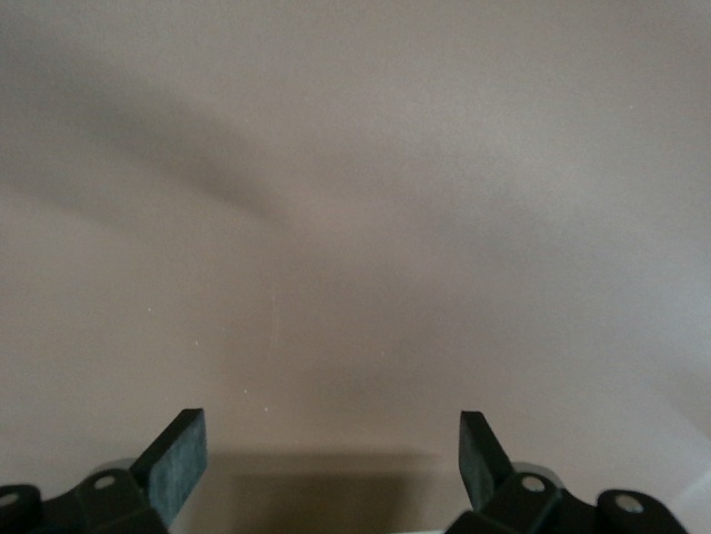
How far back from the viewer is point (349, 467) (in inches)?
16.18

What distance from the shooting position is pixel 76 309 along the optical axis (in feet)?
0.981

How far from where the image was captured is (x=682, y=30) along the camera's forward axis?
0.899 ft

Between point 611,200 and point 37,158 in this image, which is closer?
point 37,158

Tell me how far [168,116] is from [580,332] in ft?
1.182

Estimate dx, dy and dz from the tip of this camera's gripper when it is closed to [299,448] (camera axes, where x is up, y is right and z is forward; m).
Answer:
(-0.098, -0.044, 0.226)

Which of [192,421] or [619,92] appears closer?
[192,421]

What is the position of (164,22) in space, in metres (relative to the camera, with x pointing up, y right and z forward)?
(0.136, -0.106, 0.233)

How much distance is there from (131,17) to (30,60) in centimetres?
6.0

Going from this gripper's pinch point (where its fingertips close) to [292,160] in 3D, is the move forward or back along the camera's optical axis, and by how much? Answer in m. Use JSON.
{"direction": "forward", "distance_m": 0.111}

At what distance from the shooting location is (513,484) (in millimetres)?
106

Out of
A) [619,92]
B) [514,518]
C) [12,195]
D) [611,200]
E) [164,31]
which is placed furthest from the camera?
[611,200]

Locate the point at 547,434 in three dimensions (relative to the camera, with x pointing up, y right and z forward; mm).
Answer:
(-163, 189, 430)

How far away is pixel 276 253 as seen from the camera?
30.2 centimetres

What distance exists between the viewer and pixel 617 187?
317mm

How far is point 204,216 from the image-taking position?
0.283 metres

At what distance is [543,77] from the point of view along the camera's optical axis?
0.900ft

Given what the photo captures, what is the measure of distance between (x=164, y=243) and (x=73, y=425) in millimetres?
182

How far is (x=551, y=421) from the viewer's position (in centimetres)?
42.2

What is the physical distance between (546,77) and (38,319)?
0.380 metres

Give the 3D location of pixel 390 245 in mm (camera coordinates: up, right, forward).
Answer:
(19, 23, 311)

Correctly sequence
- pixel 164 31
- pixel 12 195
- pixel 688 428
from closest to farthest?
pixel 164 31, pixel 12 195, pixel 688 428

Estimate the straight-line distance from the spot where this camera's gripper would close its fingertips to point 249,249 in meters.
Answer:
0.167

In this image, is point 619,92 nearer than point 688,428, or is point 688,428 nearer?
point 619,92

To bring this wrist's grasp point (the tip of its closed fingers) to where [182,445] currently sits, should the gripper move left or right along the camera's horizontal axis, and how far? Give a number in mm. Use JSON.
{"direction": "left", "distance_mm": 44}

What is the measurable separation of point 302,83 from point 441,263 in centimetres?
15.8

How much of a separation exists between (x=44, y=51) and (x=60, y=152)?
2.12 inches
